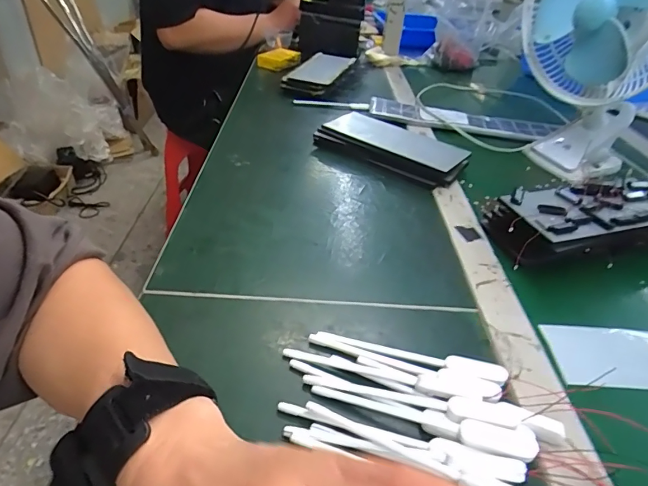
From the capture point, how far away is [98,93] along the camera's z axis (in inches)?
76.00

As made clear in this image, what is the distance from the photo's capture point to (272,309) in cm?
37.0

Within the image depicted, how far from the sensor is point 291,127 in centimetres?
67.2

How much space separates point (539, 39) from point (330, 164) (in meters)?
0.319

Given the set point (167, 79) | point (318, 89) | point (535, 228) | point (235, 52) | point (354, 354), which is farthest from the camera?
point (167, 79)

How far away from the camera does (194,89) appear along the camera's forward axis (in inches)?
46.26

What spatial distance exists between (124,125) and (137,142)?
0.328 ft

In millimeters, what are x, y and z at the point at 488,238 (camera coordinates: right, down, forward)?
(183, -5, 478)

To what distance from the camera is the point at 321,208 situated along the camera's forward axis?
1.624 ft

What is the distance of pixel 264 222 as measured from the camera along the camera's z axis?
46.8 centimetres

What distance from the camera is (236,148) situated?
59.0 centimetres

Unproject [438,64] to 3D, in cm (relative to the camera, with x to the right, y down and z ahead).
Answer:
(26.8, -41.7, 100.0)

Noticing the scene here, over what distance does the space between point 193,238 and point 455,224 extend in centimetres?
29.1

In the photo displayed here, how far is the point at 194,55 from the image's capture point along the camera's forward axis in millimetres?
1097

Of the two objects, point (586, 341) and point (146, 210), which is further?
point (146, 210)

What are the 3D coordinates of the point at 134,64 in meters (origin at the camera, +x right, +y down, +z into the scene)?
(-0.954, -0.901, 2.162)

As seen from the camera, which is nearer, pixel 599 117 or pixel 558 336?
pixel 558 336

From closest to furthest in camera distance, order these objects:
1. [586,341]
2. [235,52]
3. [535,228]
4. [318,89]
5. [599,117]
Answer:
[586,341] → [535,228] → [599,117] → [318,89] → [235,52]

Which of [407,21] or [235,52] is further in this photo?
[407,21]

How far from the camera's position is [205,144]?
127.2cm

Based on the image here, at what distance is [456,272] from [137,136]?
1.931m

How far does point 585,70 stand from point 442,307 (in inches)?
16.43

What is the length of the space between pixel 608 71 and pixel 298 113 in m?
0.446
